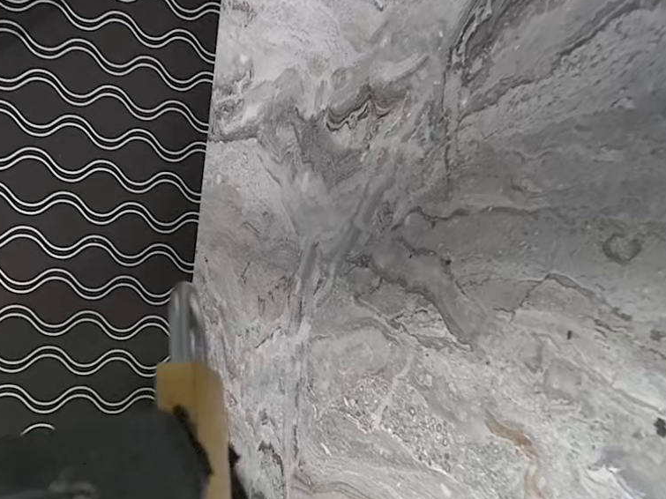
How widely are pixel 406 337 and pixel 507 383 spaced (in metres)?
0.07

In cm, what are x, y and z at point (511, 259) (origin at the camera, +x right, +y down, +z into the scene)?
(7.9, 0.5, 30.1)

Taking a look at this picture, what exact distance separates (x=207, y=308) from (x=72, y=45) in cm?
32.0

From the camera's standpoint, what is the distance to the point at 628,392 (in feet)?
0.82

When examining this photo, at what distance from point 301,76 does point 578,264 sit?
0.28 metres

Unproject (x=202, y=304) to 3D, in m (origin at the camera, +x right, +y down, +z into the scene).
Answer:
(-0.144, 0.055, 0.614)

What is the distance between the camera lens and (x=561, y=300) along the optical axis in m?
0.28

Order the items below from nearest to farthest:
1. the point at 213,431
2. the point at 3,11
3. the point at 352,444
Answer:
the point at 213,431, the point at 352,444, the point at 3,11

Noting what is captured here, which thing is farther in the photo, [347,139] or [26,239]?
[26,239]

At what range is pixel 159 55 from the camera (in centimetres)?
68.4

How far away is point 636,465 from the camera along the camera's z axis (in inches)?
9.69

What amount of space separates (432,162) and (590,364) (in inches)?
5.25

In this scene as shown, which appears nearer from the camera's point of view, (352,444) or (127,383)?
(352,444)

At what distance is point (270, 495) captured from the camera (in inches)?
18.02

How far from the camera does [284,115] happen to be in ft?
1.65

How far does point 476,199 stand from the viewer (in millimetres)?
321

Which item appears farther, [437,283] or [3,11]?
[3,11]

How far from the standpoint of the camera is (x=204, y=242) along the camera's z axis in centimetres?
62.6

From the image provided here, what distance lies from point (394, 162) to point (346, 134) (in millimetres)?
59

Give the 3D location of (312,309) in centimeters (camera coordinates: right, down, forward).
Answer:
(-2.0, 4.1, 43.7)

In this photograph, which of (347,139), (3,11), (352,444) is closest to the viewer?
(352,444)

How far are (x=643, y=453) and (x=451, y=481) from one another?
0.10 m

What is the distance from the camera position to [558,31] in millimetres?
294
